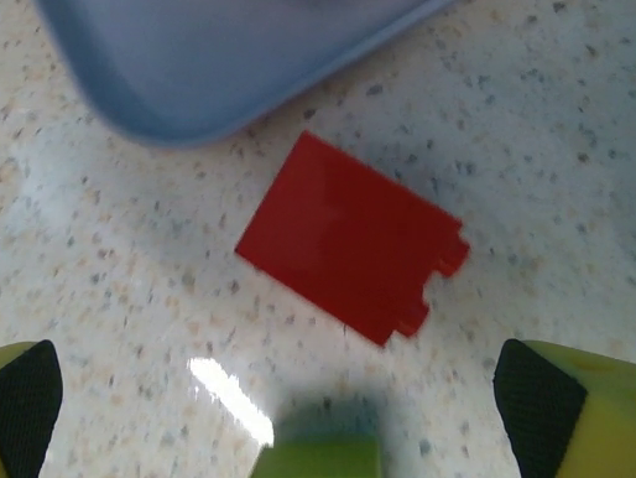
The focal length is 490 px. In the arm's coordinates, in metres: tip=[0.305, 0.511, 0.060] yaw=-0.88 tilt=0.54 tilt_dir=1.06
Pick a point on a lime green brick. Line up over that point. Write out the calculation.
Lime green brick: pixel (326, 460)
Where the gripper would land: (309, 315)
Offset right in the image ~ 0.005 m
Offset up in the image ~ -0.033 m
Image right, in the arm's axes = (cos(yaw), sin(yaw)) = (cos(-0.88), sin(-0.88)) = (0.637, -0.771)
Image up, in the arm's axes = (-sin(yaw), cos(yaw)) = (0.771, 0.637)
Move = offset right * image right + offset up * image up = 0.005 * (0.637, -0.771) + (-0.033) * (0.771, 0.637) = (-0.022, -0.025) m
Goal = tip + move = (0.305, 0.511) + (-0.022, -0.025) = (0.283, 0.486) m
Distance to move = sqrt((-0.022)**2 + (-0.025)**2) = 0.033 m
Lined up before the move (within 0.02 m)? 0.033 >= 0.02, so no
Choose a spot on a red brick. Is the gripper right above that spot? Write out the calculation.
Red brick: pixel (349, 238)
Where the gripper would land: (309, 315)
Offset right in the image ~ 0.013 m
Offset up in the image ~ 0.023 m
Image right, in the arm's axes = (cos(yaw), sin(yaw)) = (cos(-0.88), sin(-0.88)) = (0.637, -0.771)
Image up, in the arm's axes = (-sin(yaw), cos(yaw)) = (0.771, 0.637)
Move = offset right * image right + offset up * image up = 0.013 * (0.637, -0.771) + 0.023 * (0.771, 0.637) = (0.026, 0.005) m
Goal = tip + move = (0.305, 0.511) + (0.026, 0.005) = (0.331, 0.516) m
Distance to move = sqrt(0.026**2 + 0.005**2) = 0.026 m
Lined up (within 0.02 m)? 0.026 >= 0.02, so no
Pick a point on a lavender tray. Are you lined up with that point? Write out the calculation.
Lavender tray: pixel (182, 82)
Where the gripper would land: (309, 315)
Offset right in the image ~ -0.036 m
Offset up in the image ~ 0.066 m
Image right, in the arm's axes = (cos(yaw), sin(yaw)) = (cos(-0.88), sin(-0.88)) = (0.637, -0.771)
Image up, in the arm's axes = (-sin(yaw), cos(yaw)) = (0.771, 0.637)
Move = offset right * image right + offset up * image up = -0.036 * (0.637, -0.771) + 0.066 * (0.771, 0.637) = (0.028, 0.070) m
Goal = tip + move = (0.305, 0.511) + (0.028, 0.070) = (0.333, 0.581) m
Distance to move = sqrt(0.028**2 + 0.070**2) = 0.075 m
Lined up (within 0.02 m)? 0.075 >= 0.02, so no
